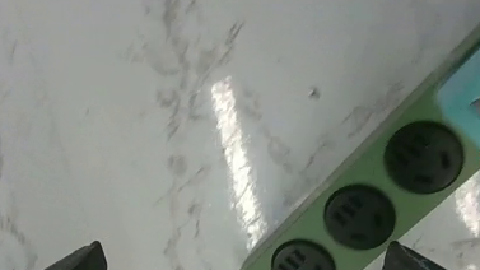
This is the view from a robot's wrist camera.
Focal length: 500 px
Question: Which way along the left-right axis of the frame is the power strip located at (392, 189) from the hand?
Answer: Right

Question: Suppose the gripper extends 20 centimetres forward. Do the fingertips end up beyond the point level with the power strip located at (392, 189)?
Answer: Yes

